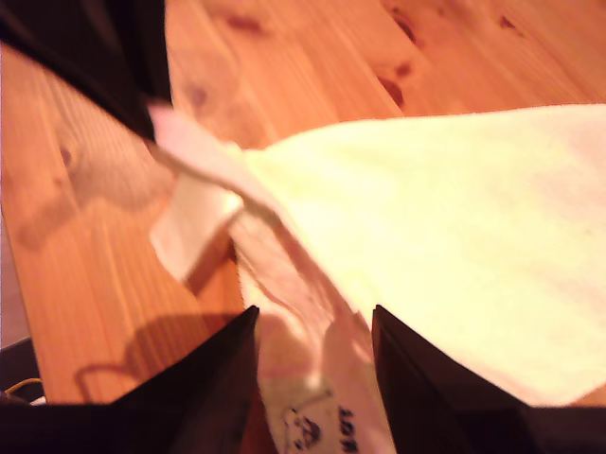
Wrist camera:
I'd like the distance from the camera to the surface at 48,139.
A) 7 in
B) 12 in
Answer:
B)
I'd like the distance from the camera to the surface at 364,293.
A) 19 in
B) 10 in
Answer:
B)
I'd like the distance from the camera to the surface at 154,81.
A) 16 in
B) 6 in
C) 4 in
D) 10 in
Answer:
B)
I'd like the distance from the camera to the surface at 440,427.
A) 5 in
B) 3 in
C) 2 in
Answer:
B)
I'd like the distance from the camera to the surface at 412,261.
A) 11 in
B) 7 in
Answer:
A)
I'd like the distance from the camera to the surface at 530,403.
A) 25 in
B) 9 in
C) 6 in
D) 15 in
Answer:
B)
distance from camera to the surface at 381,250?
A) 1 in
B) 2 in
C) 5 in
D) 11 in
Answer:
D)
